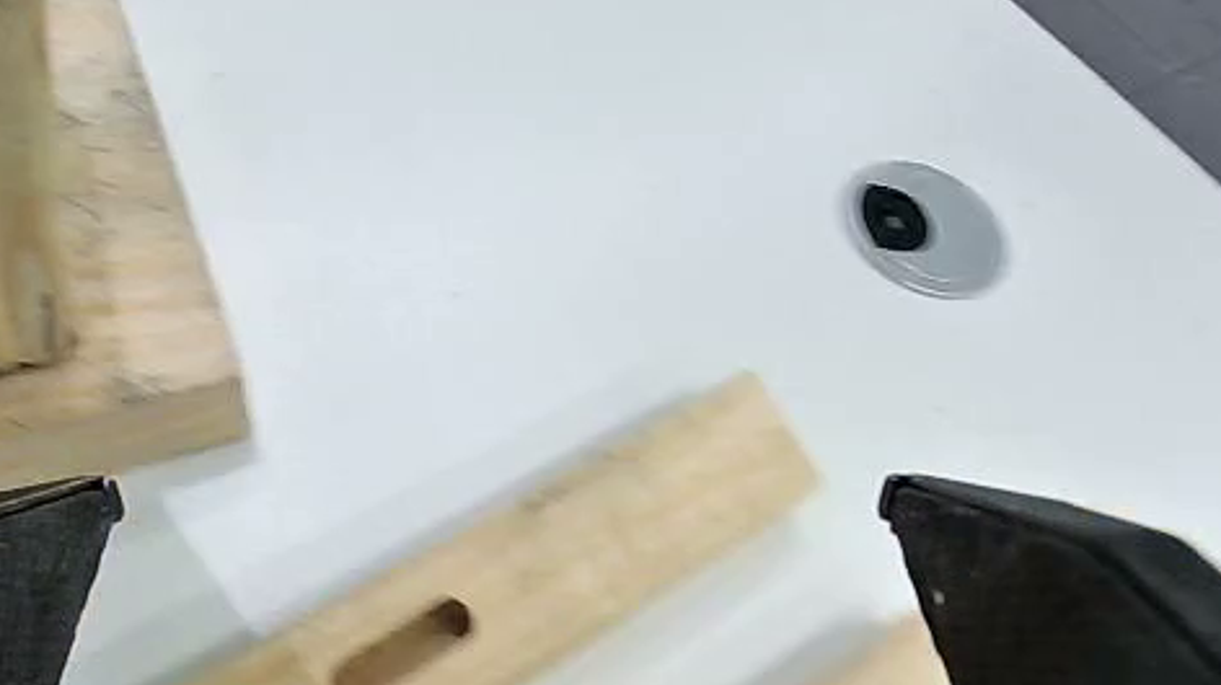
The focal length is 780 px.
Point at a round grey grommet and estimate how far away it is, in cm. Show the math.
Pixel: (919, 223)
Endpoints: (850, 192), (1002, 268)
Apparent size = sqrt((1002 - 850)^2 + (268 - 192)^2) = 170 px
Physical size ≈ 5.5 cm
Distance = focal length * physical size / apparent size = 780 * 5.5 / 170 = 25.2 cm
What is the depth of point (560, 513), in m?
0.171
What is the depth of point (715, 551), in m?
0.174
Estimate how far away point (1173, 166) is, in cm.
29.5
